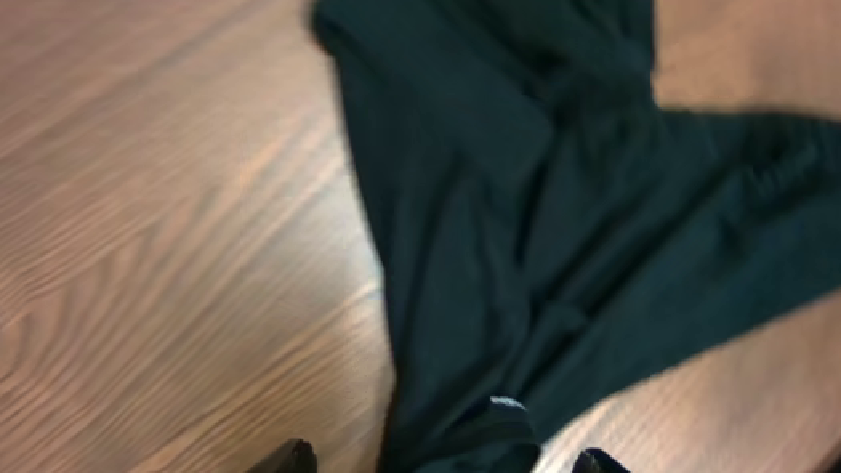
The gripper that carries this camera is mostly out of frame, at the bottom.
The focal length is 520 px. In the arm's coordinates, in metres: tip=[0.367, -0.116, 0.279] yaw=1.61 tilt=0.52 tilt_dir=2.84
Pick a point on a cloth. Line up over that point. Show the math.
Cloth: pixel (603, 230)
Where the gripper would land: (371, 341)
Gap right in the image ≈ 0.170 m
Gap up in the image ≈ 0.084 m
Image right, in the arm's axes = (cos(yaw), sin(yaw)) = (cos(1.61), sin(1.61)) = (-0.039, 0.999)
Image up, in the arm's axes = (-sin(yaw), cos(yaw)) = (-0.999, -0.039)
Move = gap right * image right + gap up * image up = 0.170 * (-0.039, 0.999) + 0.084 * (-0.999, -0.039) = (-0.091, 0.167) m
Target = tip + move = (0.367, -0.116) + (-0.091, 0.167) = (0.276, 0.051) m
Distance to move = sqrt((-0.091)^2 + 0.167^2) = 0.190 m
Lined up already (within 0.02 m)? 0.190 >= 0.02, so no
